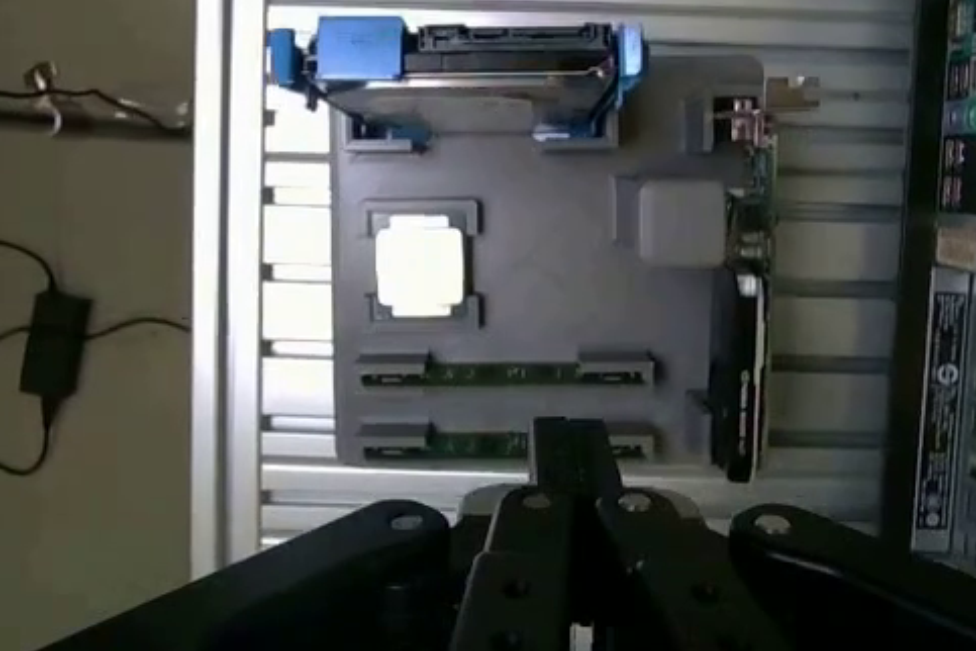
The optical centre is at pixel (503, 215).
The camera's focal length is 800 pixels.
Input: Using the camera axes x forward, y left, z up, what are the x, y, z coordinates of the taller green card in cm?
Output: 32.7, -9.9, -5.4
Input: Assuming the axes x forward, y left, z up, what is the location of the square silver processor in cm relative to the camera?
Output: 38.8, 4.1, -2.4
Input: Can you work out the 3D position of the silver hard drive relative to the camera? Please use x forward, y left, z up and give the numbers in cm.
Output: 25.0, 1.6, 5.0
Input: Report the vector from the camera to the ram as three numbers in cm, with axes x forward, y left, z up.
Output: 39.9, 0.2, -7.9
